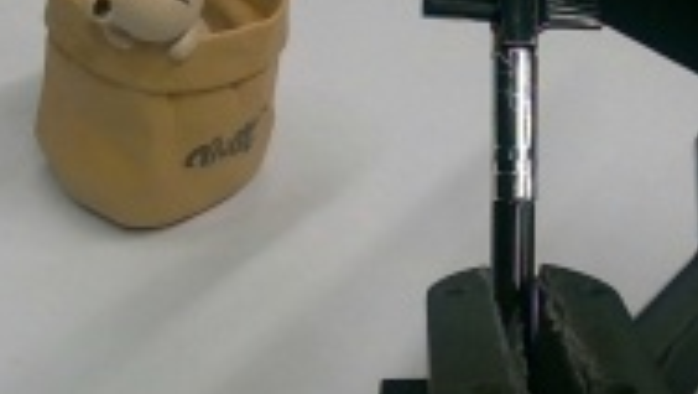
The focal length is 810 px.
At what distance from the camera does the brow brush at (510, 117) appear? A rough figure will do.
10 centimeters
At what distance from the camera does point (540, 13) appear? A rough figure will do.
10 centimeters
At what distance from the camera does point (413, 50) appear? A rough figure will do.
43 centimeters
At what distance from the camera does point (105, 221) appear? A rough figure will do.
30 centimeters
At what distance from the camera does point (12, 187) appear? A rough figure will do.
31 centimeters
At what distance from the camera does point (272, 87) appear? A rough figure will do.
31 centimeters
